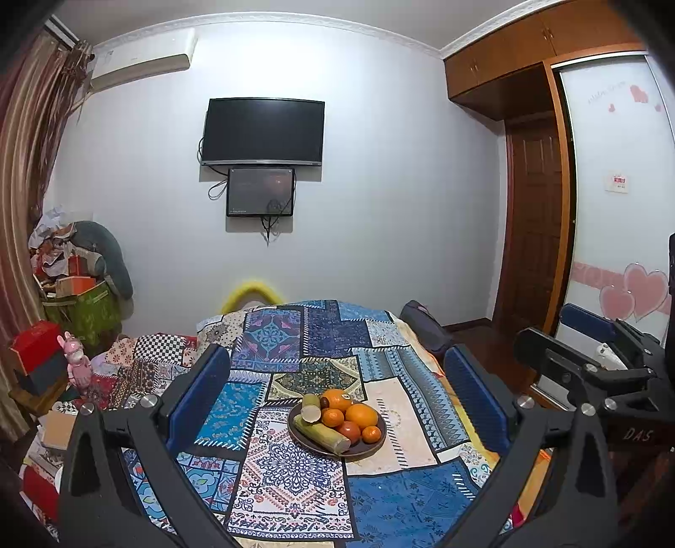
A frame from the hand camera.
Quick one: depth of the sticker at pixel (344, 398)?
0.48 m
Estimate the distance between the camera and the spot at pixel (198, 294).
1.46 m
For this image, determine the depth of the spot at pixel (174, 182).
1.28 m
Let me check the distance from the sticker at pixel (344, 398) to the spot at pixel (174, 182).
1.51 m
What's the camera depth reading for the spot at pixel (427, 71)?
1.55 m
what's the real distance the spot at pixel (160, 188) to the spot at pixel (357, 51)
1.65 m
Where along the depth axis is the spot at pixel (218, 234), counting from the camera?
1.43 m
